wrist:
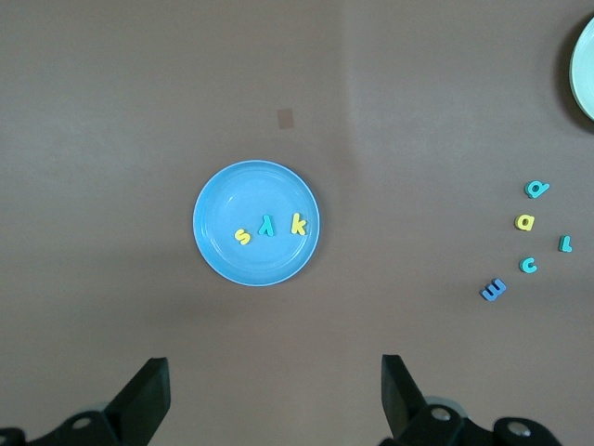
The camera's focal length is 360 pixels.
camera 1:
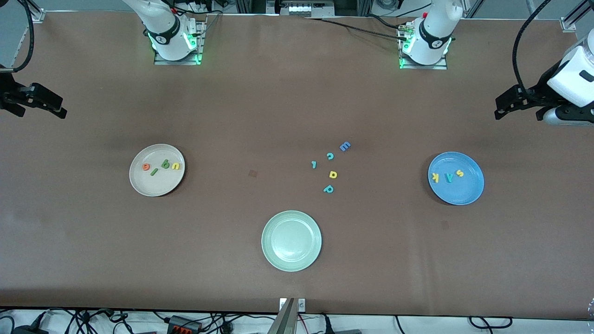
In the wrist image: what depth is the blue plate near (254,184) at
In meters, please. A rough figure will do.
0.57 metres

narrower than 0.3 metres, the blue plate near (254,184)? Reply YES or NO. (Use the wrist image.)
YES

